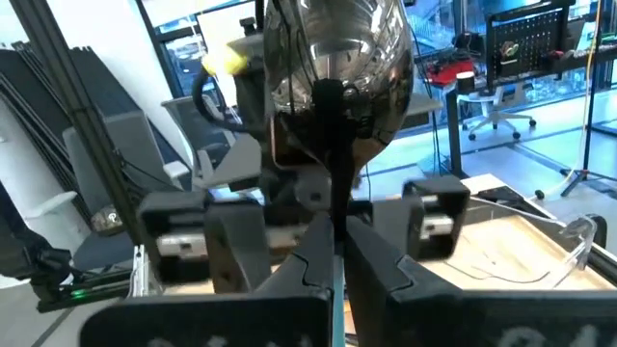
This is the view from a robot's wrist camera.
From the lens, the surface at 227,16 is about ten feet away.
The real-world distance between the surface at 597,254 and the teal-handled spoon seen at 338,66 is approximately two feet.
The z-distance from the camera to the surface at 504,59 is six feet.
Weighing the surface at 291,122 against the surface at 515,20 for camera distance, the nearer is the surface at 291,122.
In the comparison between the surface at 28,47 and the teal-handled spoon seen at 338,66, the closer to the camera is the teal-handled spoon seen at 338,66.
